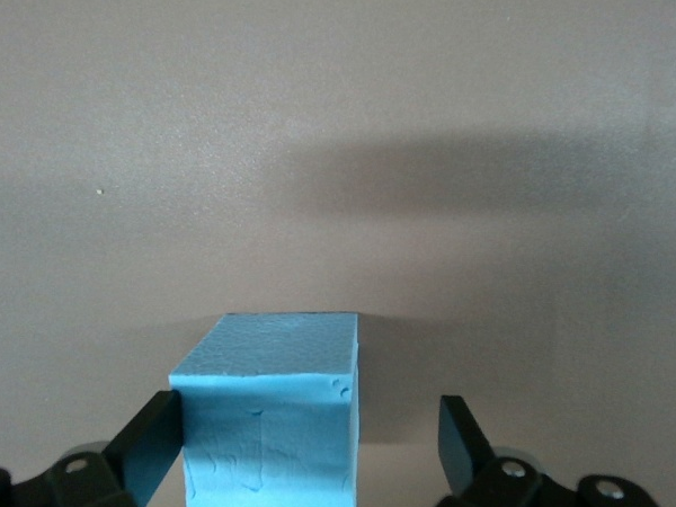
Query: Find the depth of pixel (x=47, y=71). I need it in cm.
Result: 17
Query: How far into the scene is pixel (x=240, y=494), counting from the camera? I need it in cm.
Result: 14
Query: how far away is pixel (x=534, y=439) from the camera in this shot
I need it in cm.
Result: 19
